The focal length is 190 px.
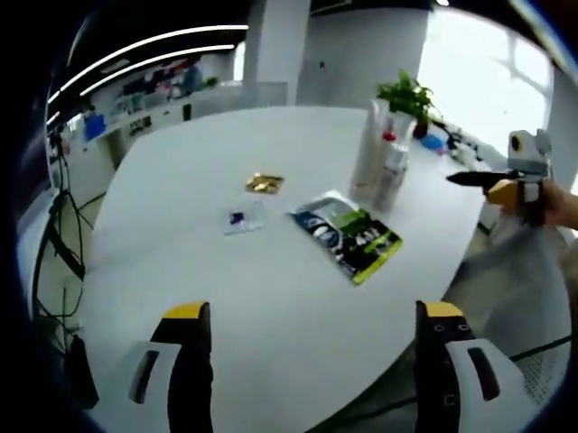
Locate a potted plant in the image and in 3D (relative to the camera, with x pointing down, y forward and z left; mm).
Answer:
(406, 95), at (-692, 774, -539)

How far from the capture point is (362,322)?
184 mm

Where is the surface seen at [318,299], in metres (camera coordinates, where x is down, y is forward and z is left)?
(0.087, 0.201, -0.011)

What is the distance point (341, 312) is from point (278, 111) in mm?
1031

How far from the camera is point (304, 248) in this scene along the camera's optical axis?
25.5cm

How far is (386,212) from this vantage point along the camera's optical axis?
13.16 inches

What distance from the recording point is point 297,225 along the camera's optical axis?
286 millimetres

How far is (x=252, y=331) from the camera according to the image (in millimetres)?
165

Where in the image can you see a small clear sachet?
(242, 217)

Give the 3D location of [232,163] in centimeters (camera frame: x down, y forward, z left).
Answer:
(-13.7, 41.1, 17.7)

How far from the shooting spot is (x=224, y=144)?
498 mm

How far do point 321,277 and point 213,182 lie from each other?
11.03 inches

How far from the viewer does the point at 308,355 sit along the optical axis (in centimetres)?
15.3

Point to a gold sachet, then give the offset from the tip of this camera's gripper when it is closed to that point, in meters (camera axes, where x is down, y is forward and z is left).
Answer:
(264, 183), offset (-0.124, 0.232, 0.081)

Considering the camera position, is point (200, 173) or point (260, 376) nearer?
point (260, 376)

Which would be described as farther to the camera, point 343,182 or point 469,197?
point 469,197

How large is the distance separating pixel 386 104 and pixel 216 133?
0.581 meters

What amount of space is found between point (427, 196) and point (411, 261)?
0.242 meters

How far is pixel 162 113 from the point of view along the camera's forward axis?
1353 mm

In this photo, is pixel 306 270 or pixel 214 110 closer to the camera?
pixel 306 270
